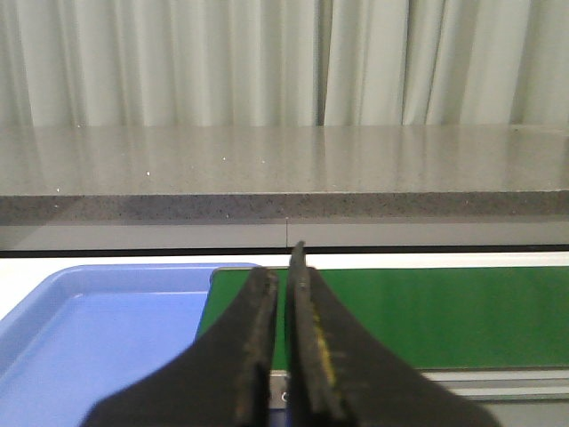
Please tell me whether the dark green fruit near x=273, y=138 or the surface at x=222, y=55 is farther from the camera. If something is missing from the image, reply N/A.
N/A
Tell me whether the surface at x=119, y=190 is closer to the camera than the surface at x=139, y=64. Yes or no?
Yes.
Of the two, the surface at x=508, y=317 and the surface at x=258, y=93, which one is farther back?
surface at x=258, y=93
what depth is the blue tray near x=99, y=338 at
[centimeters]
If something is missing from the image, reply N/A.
45.0
